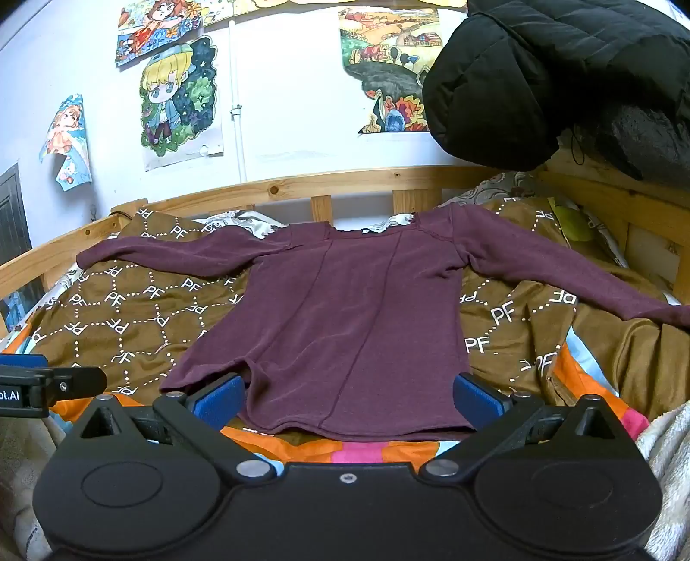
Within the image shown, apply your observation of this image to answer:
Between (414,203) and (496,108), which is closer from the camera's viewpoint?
(496,108)

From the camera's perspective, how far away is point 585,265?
34.7 cm

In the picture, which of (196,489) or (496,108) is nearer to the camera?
(196,489)

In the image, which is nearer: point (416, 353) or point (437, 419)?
point (437, 419)

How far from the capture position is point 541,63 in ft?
1.037

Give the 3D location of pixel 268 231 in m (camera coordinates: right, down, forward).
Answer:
(-0.185, -0.153, 0.709)

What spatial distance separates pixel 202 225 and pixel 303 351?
419 mm

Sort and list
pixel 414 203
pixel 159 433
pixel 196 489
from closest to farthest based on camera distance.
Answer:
pixel 196 489 → pixel 159 433 → pixel 414 203

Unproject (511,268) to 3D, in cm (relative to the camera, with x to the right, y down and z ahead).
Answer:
(22.3, -4.0, 40.3)

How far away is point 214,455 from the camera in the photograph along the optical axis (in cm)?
5.7

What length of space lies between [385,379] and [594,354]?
0.741 feet

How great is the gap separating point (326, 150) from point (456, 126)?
1.230 ft

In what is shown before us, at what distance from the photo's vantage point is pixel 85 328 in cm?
34.8

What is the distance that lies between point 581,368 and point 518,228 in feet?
0.884

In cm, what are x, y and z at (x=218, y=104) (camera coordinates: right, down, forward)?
(-33.7, -49.9, 67.1)

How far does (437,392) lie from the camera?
30.2 cm

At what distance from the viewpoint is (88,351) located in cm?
34.2

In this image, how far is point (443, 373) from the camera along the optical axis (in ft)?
1.055

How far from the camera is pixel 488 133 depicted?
0.427 m

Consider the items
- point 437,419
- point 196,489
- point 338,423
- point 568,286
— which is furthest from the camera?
point 568,286

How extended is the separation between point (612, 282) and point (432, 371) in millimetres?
272

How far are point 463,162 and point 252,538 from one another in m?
0.838

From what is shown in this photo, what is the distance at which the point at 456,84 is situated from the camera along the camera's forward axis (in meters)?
0.411
